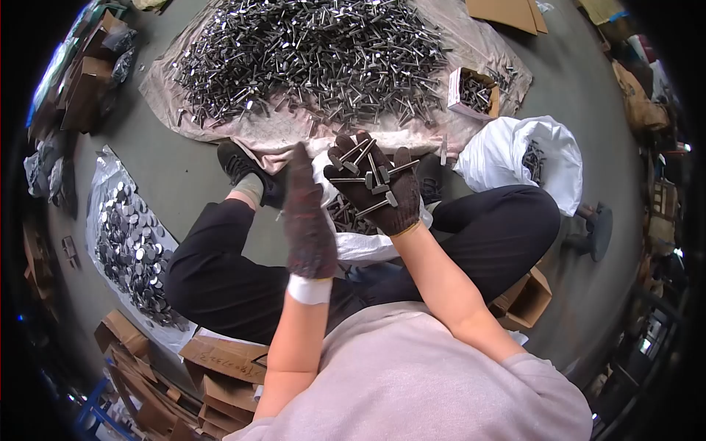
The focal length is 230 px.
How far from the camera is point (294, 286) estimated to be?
23.9cm

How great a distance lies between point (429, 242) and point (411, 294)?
128mm

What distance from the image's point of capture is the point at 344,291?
1.406ft

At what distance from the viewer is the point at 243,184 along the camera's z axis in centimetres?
49.0

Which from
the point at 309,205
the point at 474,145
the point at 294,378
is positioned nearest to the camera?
the point at 309,205

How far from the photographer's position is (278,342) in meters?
0.26

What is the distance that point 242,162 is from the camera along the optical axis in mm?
517

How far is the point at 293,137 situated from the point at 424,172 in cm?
38.1

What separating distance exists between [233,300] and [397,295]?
281 mm

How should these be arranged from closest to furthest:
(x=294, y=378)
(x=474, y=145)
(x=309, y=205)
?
(x=309, y=205) → (x=294, y=378) → (x=474, y=145)

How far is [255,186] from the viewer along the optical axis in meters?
0.50

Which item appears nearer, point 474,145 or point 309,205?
point 309,205

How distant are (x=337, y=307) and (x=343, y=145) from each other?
283 millimetres

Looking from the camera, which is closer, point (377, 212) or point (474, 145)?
point (377, 212)

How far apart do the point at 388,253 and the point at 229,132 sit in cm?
56.2

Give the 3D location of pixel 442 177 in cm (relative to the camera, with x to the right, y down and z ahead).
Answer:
(25.3, -13.9, 62.4)

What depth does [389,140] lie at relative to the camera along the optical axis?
58.5cm

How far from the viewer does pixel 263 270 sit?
0.36 metres

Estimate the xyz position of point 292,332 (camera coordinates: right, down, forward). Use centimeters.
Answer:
(-8.2, 13.8, 25.5)

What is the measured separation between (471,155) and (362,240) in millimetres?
433

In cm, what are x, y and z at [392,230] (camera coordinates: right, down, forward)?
(5.3, 0.9, 32.5)

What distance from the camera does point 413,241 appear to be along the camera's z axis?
0.32m

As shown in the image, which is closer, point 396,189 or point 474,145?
point 396,189
